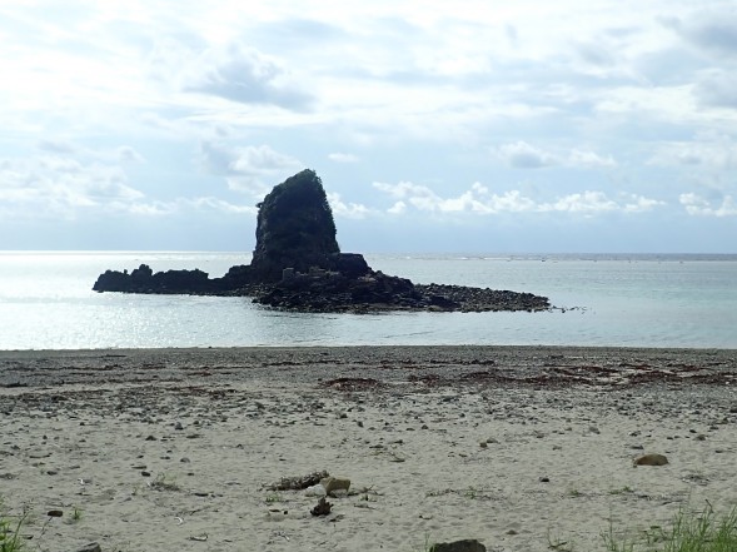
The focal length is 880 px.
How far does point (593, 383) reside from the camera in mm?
25176

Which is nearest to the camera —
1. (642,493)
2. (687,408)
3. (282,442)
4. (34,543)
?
(34,543)

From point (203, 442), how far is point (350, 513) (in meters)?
5.73

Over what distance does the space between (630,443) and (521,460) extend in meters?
2.44

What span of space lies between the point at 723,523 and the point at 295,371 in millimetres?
22399

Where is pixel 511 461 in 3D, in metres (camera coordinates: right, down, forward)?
(2.26, 2.92, 13.82)

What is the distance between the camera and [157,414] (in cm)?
1937

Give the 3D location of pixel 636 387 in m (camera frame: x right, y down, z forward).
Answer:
(7.49, 3.13, 24.12)

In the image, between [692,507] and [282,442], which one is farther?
[282,442]

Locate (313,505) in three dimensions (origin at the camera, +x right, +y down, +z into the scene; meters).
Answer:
(-0.65, 2.84, 11.21)

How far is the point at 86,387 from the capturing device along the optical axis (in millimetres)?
25720

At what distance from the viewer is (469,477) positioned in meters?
12.7

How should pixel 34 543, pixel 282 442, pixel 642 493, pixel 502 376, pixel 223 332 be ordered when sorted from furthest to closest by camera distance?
1. pixel 223 332
2. pixel 502 376
3. pixel 282 442
4. pixel 642 493
5. pixel 34 543

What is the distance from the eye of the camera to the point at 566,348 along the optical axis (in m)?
40.6

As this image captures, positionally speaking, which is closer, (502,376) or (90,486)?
(90,486)

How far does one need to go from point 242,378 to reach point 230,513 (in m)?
17.1

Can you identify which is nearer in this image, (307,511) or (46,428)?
(307,511)

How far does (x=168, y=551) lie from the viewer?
9.28 meters

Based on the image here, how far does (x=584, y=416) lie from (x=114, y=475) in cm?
981

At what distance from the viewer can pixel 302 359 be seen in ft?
117

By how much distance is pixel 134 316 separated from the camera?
7122cm

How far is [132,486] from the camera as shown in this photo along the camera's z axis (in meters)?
12.3

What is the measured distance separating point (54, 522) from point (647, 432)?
414 inches
